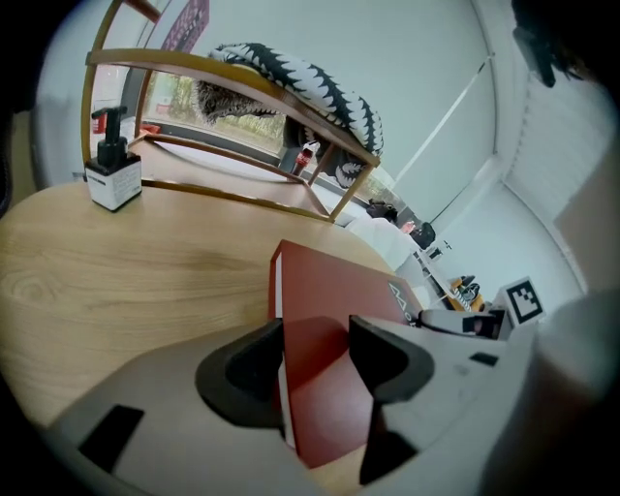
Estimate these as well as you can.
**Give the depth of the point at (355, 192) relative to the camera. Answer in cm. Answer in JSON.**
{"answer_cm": 42.3}

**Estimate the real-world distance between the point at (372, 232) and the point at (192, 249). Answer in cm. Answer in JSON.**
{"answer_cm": 90.8}

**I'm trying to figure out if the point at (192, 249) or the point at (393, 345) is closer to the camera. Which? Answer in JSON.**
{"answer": "point at (393, 345)"}

